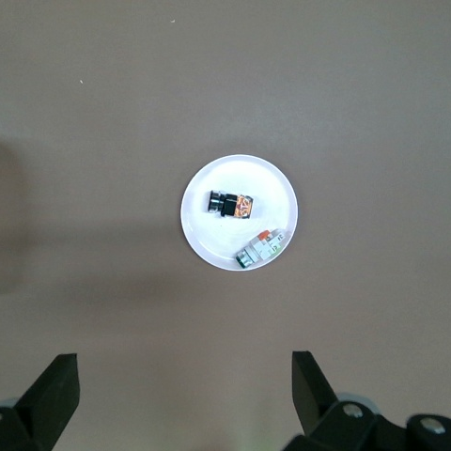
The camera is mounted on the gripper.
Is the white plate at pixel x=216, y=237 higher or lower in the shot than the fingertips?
higher
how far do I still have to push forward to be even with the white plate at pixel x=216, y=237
43.1 cm
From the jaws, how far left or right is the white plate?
2.8 cm right
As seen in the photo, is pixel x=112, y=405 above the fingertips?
no
